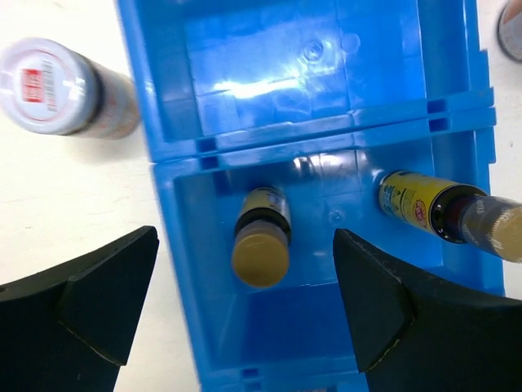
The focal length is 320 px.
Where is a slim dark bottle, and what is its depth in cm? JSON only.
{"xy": [455, 211], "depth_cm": 17.8}
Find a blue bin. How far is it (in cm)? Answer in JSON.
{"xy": [234, 73], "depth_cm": 29.0}
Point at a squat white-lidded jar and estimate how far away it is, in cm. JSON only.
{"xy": [55, 91], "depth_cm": 20.8}
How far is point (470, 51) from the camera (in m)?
0.227
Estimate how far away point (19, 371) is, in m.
0.068
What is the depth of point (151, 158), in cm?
19.5
